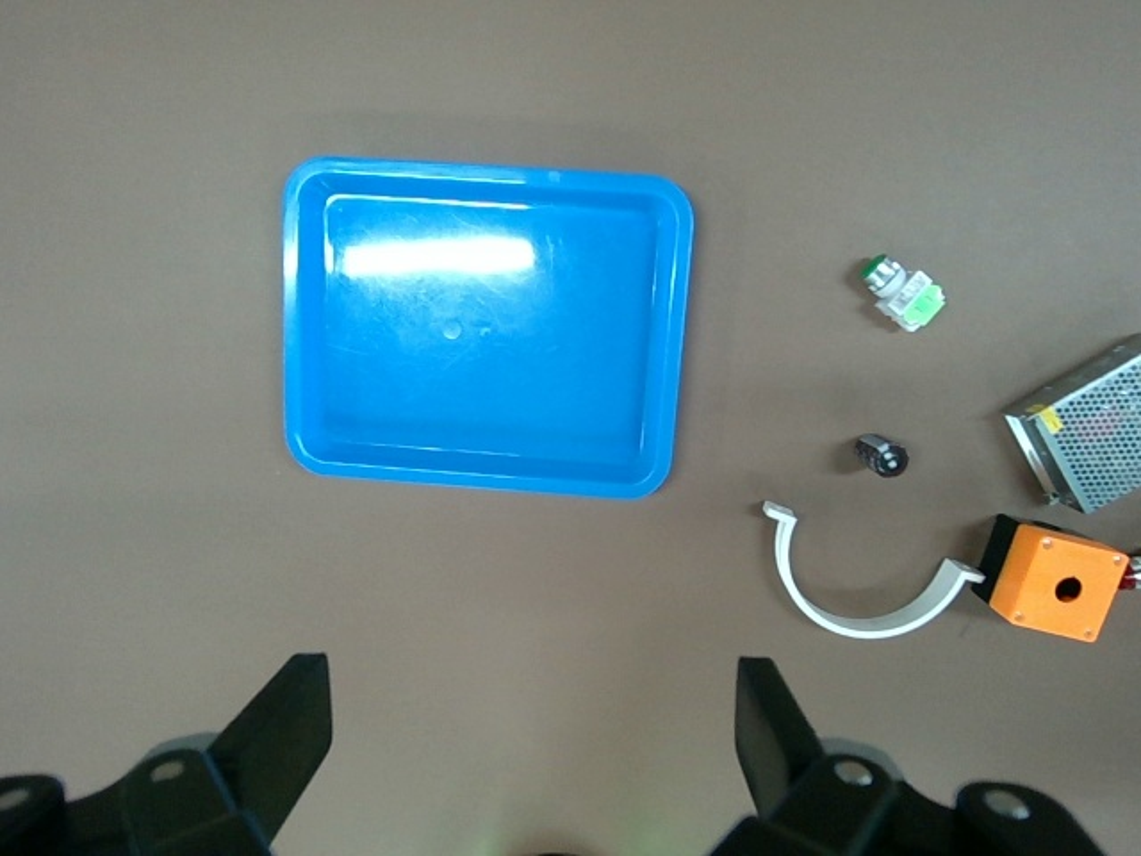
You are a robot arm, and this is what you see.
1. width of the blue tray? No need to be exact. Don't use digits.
thirty-three centimetres
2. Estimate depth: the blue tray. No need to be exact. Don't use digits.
fifty-nine centimetres
